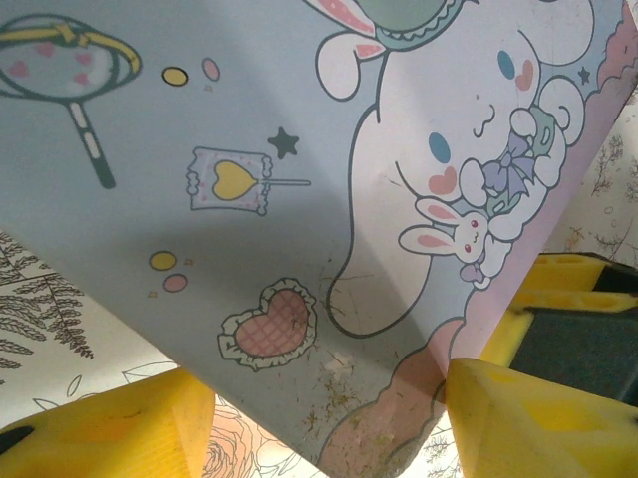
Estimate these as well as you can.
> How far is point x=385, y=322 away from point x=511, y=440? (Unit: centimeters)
3.4 cm
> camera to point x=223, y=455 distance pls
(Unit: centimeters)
14.3 cm
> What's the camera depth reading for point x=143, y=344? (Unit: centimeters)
13.0 cm
